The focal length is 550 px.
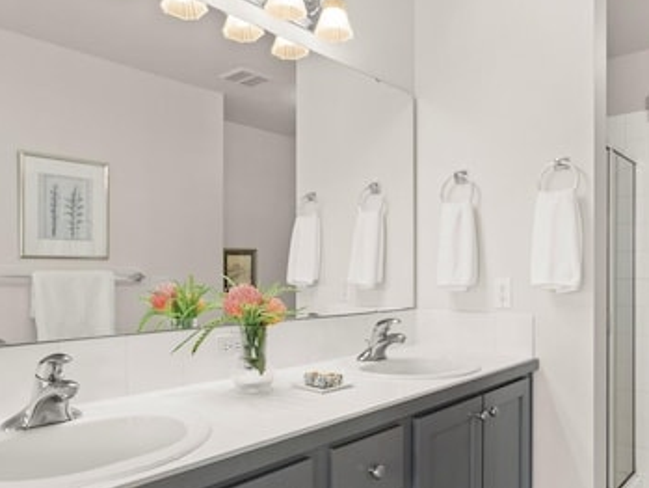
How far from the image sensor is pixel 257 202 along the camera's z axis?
1.90 m

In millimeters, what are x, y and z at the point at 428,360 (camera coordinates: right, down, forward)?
(395, 438, 2035)

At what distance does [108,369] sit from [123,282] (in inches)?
9.1

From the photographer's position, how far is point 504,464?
179cm

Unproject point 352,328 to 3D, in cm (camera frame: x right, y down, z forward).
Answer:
(11, 33, 216)

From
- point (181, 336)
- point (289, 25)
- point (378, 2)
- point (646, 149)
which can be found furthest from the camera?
point (646, 149)

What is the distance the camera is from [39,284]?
1393 mm

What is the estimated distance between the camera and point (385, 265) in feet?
7.63

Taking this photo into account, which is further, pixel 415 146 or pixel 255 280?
pixel 415 146

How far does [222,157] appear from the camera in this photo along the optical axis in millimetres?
1809

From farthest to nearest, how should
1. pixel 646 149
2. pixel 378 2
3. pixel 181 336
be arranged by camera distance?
pixel 646 149, pixel 378 2, pixel 181 336

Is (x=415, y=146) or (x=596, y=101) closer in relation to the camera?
(x=596, y=101)

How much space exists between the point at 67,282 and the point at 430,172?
4.84ft

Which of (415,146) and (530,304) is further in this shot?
(415,146)

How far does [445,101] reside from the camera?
233 cm

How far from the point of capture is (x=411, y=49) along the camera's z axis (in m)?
2.45

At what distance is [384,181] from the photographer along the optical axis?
234 cm

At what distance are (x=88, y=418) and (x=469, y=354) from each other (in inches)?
54.1

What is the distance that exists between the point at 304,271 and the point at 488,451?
88 cm

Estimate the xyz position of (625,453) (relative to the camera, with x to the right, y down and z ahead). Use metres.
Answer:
(1.60, 1.11, 2.75)

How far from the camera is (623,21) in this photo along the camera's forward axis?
2702 millimetres

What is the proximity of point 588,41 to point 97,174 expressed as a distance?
1.64 meters

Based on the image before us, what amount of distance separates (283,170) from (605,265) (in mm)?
1242
